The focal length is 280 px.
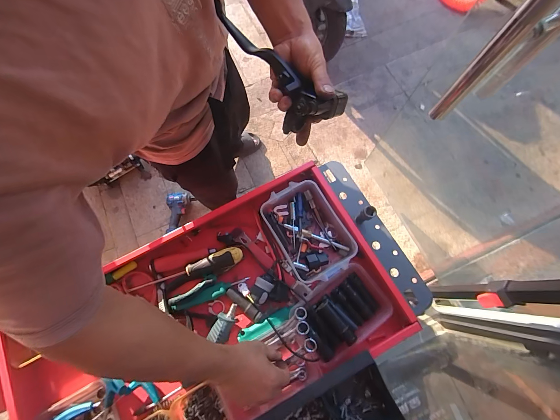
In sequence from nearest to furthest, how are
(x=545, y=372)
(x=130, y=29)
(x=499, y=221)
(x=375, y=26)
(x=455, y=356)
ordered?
(x=130, y=29) → (x=545, y=372) → (x=455, y=356) → (x=499, y=221) → (x=375, y=26)

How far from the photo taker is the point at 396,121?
1.36 meters

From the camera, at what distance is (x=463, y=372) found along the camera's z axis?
3.069 ft

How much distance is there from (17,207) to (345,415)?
1.811 feet

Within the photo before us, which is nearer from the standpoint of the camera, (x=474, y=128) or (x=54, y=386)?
(x=54, y=386)

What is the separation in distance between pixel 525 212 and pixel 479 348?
32.99 inches

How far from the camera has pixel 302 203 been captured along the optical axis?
1.893 ft

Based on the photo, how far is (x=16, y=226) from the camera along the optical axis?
0.520ft

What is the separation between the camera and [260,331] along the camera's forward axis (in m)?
0.50

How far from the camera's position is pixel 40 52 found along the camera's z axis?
144 millimetres

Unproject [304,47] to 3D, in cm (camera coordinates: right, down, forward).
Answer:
(3.0, -21.7, 36.0)

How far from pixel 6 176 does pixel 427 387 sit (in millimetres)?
1366

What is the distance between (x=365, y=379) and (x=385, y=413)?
5.2 cm

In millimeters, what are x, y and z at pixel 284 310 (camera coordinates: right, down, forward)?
(5, 187, 521)

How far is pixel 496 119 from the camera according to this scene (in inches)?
56.33

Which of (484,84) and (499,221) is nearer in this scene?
(484,84)

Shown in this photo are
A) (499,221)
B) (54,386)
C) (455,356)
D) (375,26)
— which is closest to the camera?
(54,386)

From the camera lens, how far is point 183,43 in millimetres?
298

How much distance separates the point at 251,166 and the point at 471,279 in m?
0.98

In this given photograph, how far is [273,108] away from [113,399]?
1.27 metres

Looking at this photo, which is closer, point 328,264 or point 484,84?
point 328,264

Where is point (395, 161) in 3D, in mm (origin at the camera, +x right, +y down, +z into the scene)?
(536, -228, 1324)

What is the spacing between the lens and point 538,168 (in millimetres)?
1363
